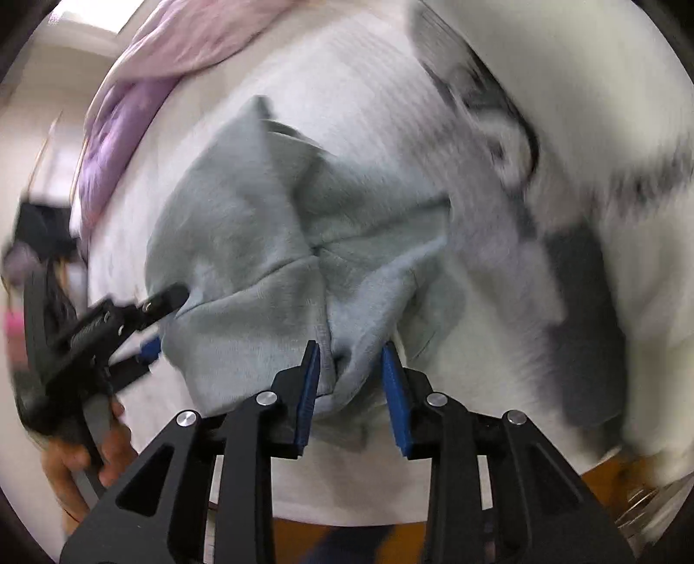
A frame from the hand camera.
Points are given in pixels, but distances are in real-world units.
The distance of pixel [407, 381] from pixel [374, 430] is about 17 centimeters.
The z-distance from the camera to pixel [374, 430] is 22 centimeters.
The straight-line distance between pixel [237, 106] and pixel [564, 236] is 48 centimeters.
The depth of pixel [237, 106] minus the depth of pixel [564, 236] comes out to 19 centimeters.
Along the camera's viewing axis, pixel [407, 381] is 9 centimeters out.
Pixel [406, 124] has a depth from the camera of 22 centimeters.
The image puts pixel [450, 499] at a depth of 4 centimeters.
